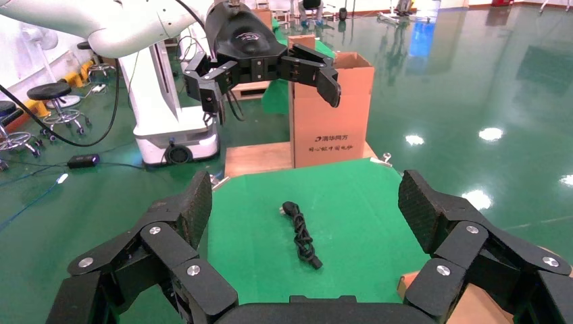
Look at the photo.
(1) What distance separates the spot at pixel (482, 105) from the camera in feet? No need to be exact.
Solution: roughly 9 ft
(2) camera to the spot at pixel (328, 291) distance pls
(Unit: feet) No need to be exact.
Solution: roughly 2 ft
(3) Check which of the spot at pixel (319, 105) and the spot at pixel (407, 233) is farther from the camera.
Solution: the spot at pixel (319, 105)
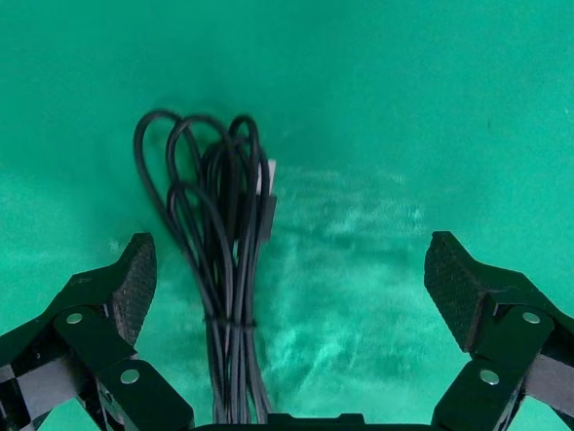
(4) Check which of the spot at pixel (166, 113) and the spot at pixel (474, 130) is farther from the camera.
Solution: the spot at pixel (474, 130)
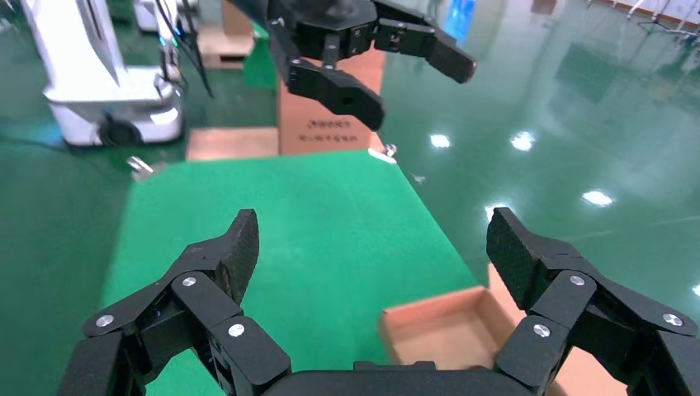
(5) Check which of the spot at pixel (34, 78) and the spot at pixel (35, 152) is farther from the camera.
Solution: the spot at pixel (34, 78)
